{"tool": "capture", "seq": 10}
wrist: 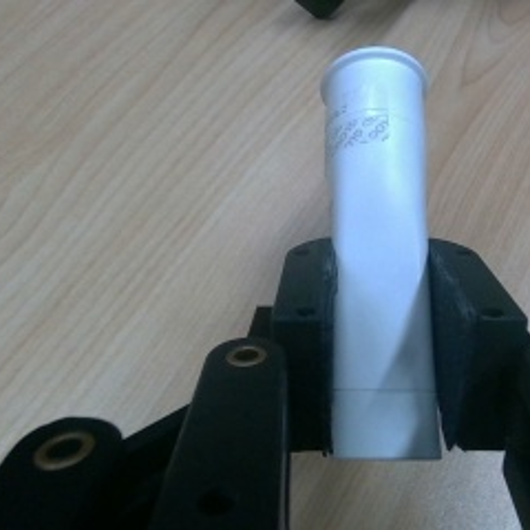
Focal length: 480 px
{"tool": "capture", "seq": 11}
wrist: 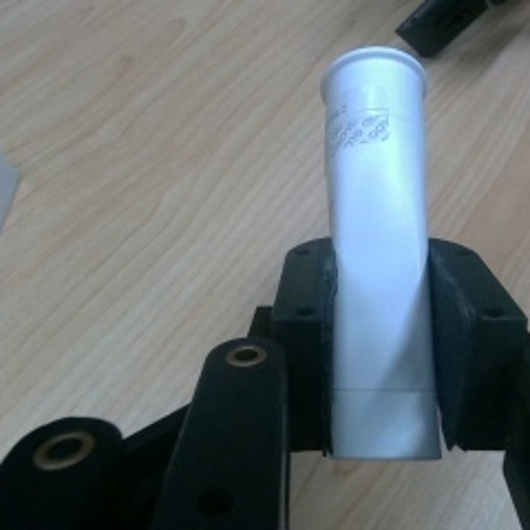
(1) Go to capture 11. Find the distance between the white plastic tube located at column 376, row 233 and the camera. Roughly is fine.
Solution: 96 millimetres
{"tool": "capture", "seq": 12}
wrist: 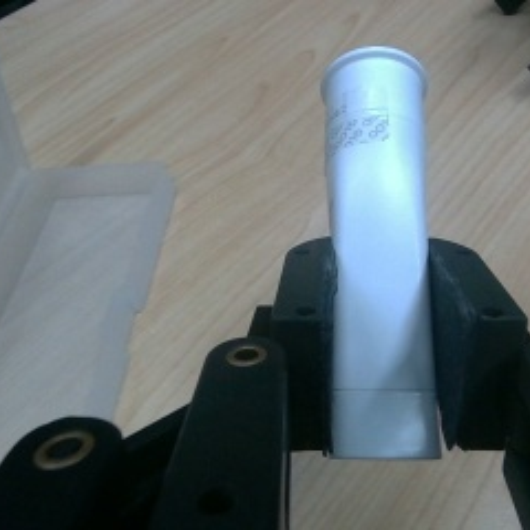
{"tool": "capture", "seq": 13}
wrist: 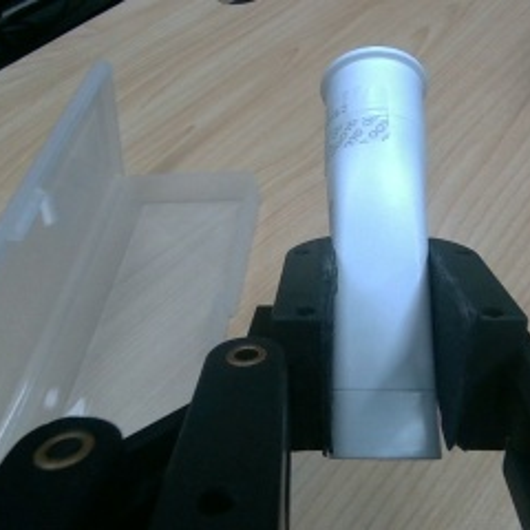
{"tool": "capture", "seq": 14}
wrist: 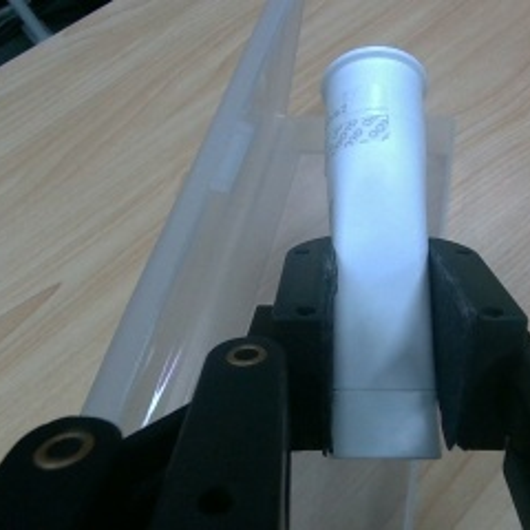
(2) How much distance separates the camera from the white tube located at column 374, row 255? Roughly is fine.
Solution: 95 millimetres
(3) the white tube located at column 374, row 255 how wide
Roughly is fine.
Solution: 18 millimetres
